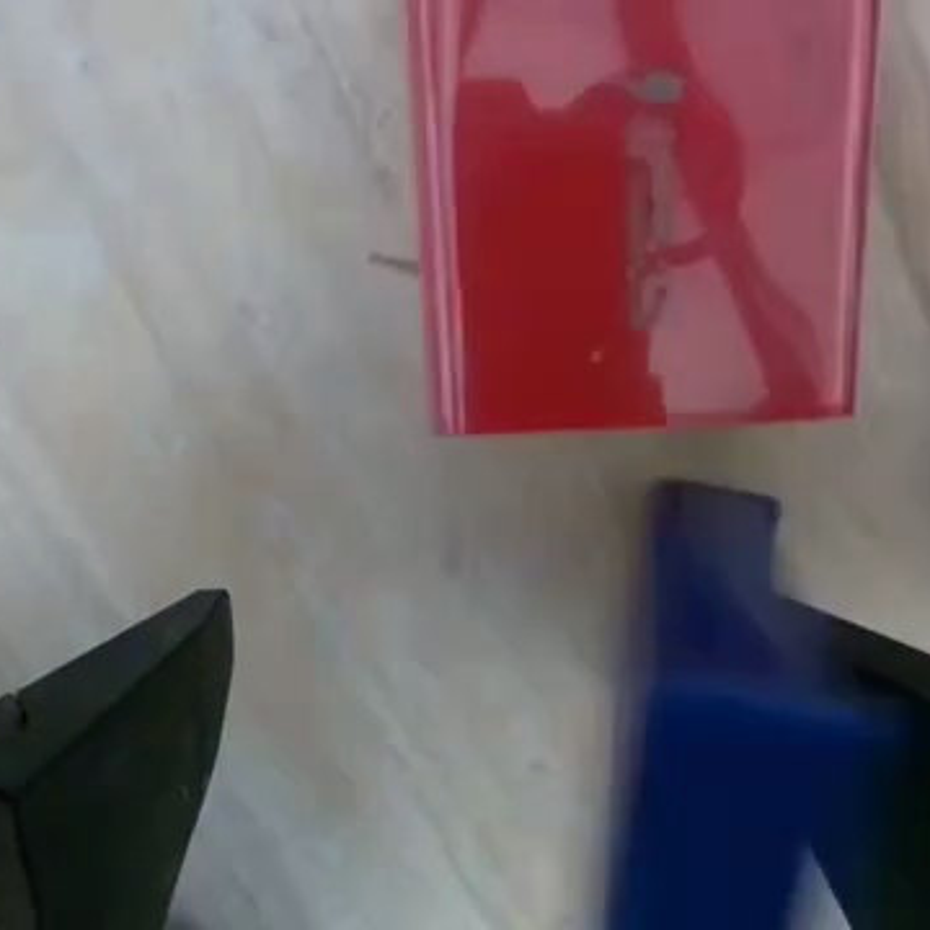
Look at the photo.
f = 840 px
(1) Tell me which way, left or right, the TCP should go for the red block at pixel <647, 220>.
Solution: right
